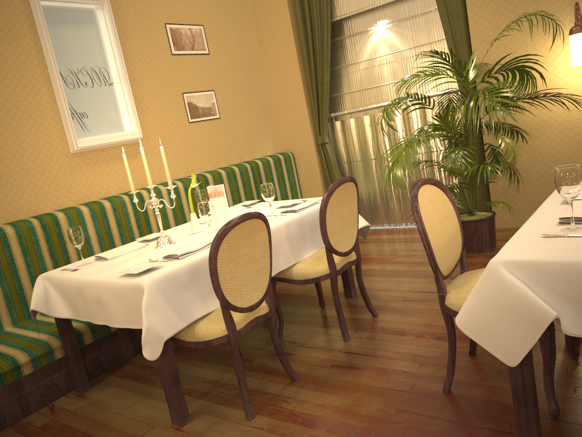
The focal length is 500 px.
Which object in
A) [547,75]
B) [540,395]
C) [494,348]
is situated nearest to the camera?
[494,348]

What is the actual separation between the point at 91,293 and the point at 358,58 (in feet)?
12.9

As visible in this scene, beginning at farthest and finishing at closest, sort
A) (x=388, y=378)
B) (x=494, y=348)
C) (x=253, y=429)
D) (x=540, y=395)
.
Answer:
(x=388, y=378) > (x=253, y=429) > (x=540, y=395) > (x=494, y=348)

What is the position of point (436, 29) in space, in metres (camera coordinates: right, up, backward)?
(1.39, 1.81, -4.84)

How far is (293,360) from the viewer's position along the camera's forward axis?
2.90m

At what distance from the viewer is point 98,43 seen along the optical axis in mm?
4279

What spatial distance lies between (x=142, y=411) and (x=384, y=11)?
170 inches

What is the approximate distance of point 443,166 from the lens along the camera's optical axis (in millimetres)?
4008

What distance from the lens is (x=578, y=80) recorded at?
4.06 meters

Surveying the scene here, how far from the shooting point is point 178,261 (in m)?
2.53

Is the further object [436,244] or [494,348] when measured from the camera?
[436,244]

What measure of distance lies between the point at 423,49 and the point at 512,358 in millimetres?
4014

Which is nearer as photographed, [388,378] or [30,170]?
[388,378]

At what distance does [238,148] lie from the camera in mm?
5462

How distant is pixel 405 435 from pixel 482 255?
2.35m

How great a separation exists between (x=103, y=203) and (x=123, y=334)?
115cm

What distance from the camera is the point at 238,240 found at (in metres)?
2.33

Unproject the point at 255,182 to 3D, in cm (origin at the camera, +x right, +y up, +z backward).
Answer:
(-38, 38, -538)

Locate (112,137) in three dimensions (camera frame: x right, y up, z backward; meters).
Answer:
(-1.49, 0.67, -4.20)

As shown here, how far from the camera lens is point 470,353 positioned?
256 centimetres

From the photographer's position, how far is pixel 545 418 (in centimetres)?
198

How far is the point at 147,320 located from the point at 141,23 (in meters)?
3.31

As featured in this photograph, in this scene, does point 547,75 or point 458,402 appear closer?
point 458,402
